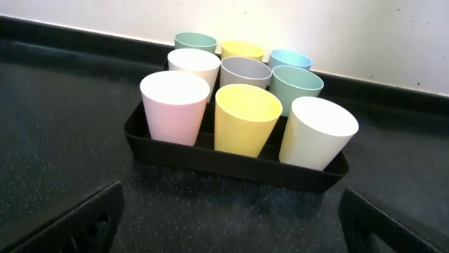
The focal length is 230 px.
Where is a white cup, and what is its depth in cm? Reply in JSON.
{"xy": [317, 132], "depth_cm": 23.1}
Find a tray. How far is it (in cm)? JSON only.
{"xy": [231, 167], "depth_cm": 26.6}
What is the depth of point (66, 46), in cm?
47.4
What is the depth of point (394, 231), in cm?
6.8
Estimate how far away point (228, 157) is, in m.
0.256
